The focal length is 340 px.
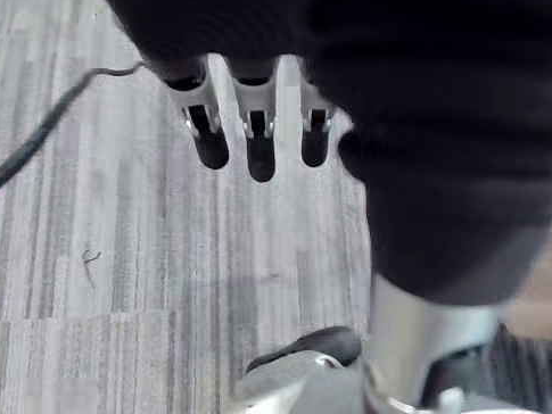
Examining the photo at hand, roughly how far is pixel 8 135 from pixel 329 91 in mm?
768

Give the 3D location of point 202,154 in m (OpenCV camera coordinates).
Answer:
(-0.037, -0.026, 0.176)

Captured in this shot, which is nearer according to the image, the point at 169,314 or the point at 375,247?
the point at 375,247

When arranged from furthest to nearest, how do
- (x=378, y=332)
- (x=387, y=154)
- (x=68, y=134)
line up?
(x=68, y=134)
(x=378, y=332)
(x=387, y=154)

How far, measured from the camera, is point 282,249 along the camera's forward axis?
589 mm

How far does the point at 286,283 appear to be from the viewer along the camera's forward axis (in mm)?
573

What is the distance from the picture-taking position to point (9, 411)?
1.705 ft

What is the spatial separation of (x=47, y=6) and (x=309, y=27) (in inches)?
35.42

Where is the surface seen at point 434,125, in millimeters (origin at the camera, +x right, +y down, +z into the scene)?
(26, -13, 55)

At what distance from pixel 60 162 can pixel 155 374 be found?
1.337ft

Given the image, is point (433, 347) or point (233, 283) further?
point (233, 283)

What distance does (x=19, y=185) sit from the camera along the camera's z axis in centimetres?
61.9

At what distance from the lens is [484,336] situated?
73mm

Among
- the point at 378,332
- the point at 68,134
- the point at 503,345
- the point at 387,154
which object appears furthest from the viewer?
the point at 68,134

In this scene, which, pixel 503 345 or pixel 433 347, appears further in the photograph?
pixel 503 345

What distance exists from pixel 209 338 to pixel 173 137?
0.369 metres

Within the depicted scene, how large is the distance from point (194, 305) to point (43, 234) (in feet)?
0.928

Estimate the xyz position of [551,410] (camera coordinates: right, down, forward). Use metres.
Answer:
(0.419, 0.309, 0.489)

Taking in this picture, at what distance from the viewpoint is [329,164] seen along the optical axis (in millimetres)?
626

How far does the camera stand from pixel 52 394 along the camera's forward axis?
1.732 feet

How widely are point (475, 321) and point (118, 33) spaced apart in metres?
0.829

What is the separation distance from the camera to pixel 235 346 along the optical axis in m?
0.550

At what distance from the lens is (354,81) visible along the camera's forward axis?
0.060 meters
